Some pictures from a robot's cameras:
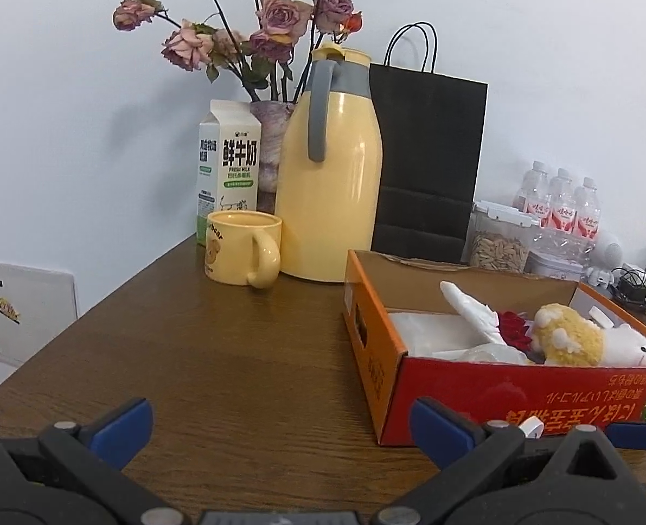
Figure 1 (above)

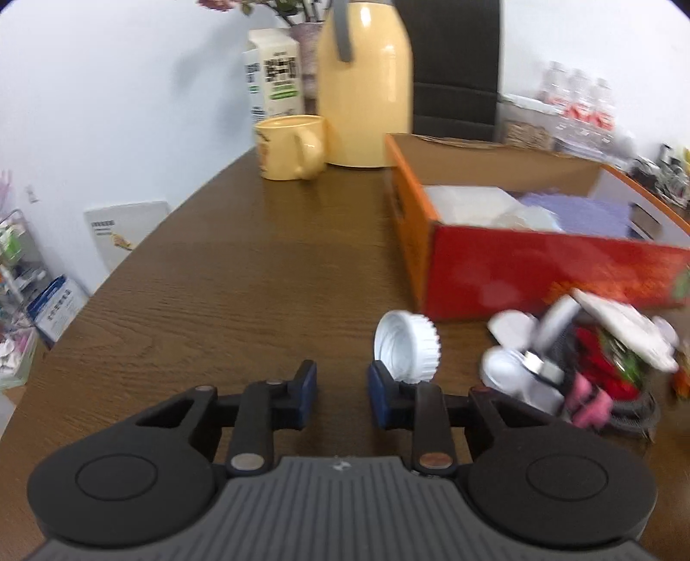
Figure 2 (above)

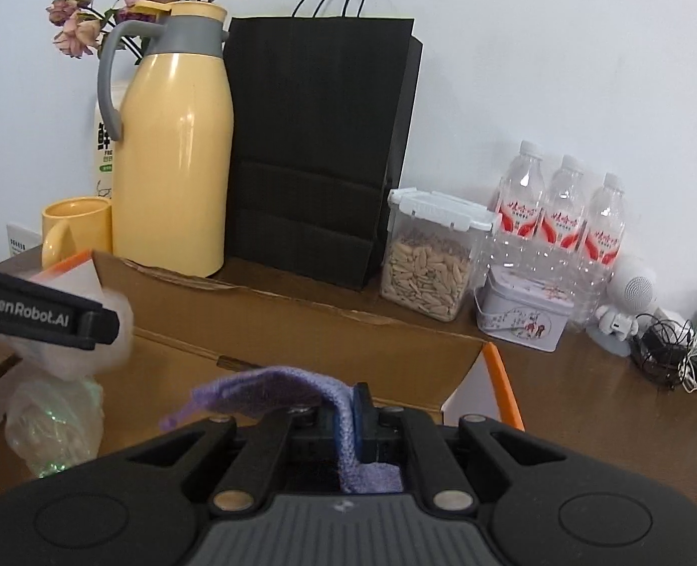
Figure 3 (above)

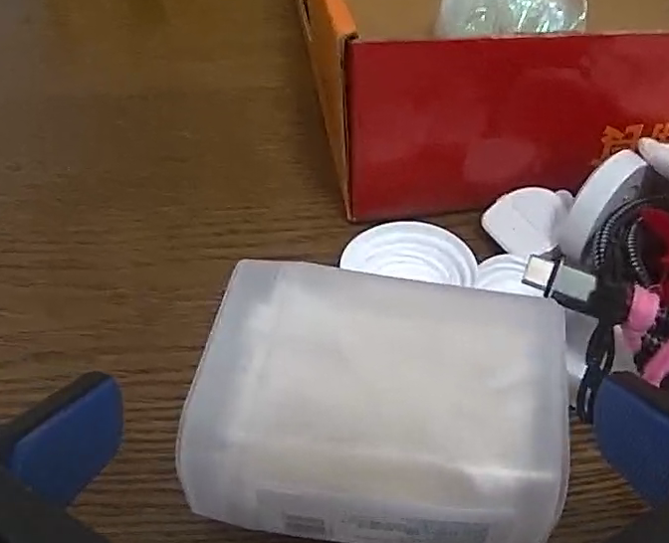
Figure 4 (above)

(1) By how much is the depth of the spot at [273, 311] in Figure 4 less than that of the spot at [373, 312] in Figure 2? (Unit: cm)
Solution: 4.0 centimeters
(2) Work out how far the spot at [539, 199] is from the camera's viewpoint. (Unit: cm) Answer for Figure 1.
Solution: 69.9 centimeters
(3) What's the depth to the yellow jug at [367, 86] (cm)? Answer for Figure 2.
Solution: 36.3 centimeters
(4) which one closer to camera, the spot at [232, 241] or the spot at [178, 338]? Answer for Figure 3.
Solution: the spot at [178, 338]
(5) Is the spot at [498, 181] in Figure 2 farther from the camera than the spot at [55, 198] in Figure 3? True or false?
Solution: false
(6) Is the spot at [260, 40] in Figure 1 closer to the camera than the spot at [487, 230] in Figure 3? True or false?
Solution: false
